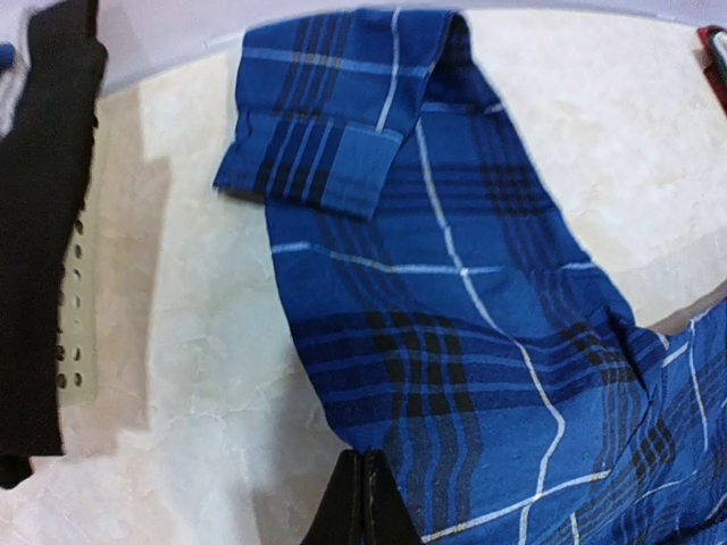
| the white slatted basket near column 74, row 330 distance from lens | 17.4 cm |
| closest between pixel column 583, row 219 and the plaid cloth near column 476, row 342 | the plaid cloth near column 476, row 342 |
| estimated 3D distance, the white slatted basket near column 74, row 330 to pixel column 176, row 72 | 19.1 cm |
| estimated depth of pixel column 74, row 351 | 17.1 cm |
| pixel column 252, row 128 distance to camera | 21.0 cm |
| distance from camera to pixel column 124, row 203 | 21.5 cm |
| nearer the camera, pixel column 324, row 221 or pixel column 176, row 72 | pixel column 324, row 221 |
